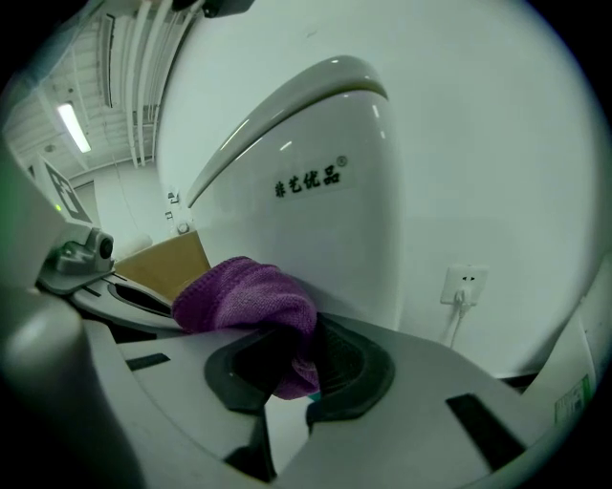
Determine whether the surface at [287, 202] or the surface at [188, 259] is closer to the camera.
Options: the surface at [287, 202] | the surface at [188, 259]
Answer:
the surface at [287, 202]
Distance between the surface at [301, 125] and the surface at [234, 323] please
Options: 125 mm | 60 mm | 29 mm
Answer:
125 mm
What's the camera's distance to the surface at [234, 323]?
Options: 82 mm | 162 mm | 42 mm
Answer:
82 mm
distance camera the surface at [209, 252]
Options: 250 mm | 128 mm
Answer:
250 mm
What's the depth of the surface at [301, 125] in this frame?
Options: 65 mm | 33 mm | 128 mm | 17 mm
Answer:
65 mm
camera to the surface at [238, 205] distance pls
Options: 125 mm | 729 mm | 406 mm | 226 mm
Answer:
125 mm
